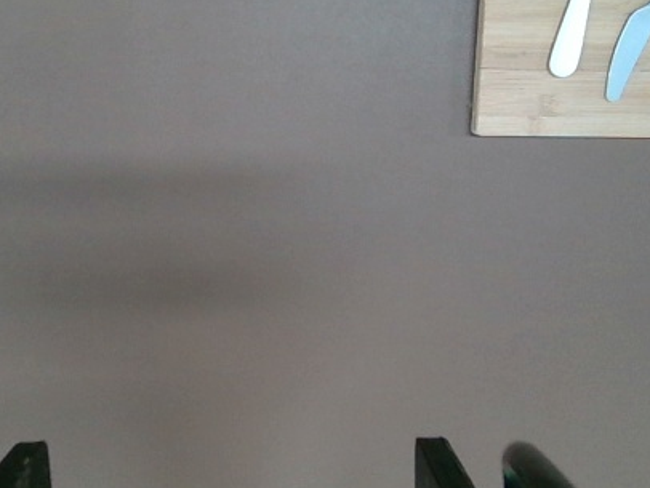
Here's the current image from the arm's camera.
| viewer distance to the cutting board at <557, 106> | 53.1 centimeters |
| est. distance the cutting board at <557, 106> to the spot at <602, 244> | 13.1 centimeters |
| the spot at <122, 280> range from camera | 56.0 centimeters |
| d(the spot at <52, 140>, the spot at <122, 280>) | 14.1 centimeters |
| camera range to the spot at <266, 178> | 54.1 centimeters |
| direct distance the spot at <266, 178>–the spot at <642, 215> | 33.1 centimeters |
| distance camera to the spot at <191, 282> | 56.3 centimeters |
